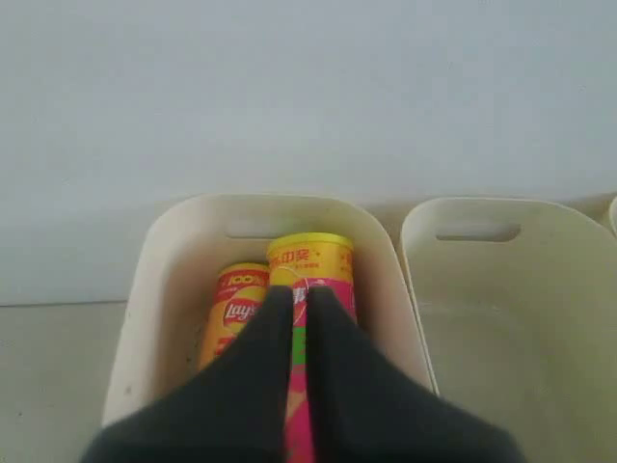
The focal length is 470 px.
A string stretched from the spot at pixel (470, 28) to the spot at pixel (175, 285) would measure 286mm.
In camera coordinates, the spot at pixel (175, 285) has a depth of 392mm.
The distance from the camera to the spot at pixel (332, 102) comes out to 308mm.
